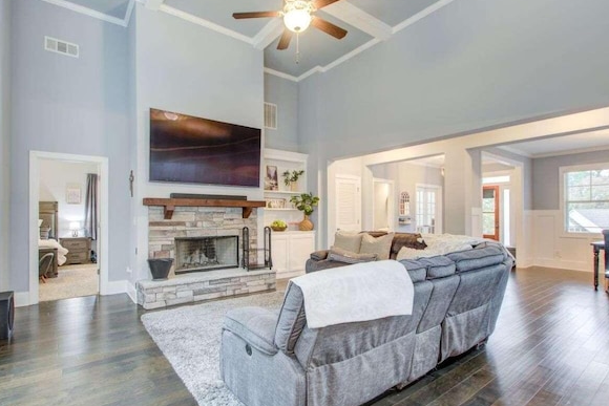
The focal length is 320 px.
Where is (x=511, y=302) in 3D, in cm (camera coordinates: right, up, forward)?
(288, -139, 460)

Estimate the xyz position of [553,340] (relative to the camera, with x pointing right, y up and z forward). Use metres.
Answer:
(2.45, -1.36, 3.26)

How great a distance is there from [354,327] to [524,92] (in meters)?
3.49

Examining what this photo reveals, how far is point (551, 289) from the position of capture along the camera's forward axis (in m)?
5.48

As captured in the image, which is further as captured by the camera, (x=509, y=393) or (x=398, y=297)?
(x=509, y=393)

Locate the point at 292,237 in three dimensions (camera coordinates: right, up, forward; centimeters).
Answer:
(-24, -67, 616)

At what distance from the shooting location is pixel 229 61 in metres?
5.32

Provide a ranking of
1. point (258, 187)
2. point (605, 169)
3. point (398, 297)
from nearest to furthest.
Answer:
point (398, 297) → point (258, 187) → point (605, 169)

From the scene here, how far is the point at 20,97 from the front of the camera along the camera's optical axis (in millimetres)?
4206

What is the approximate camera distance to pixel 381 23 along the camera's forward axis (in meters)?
4.92

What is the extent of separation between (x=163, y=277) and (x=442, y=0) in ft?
17.3

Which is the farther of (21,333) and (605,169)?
(605,169)

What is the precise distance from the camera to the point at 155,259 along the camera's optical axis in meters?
4.29

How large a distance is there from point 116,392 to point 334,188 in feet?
16.9

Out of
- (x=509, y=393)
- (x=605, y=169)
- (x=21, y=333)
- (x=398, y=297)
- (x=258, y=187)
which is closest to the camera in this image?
(x=398, y=297)

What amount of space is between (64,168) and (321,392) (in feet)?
29.7

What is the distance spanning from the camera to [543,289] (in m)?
5.49

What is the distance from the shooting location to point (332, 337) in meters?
1.69

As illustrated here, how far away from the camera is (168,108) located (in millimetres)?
4710

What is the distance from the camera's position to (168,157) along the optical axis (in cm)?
453

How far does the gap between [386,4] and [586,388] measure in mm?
4663

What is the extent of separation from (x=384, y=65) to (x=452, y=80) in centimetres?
124

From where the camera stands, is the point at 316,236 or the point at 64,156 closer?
the point at 64,156
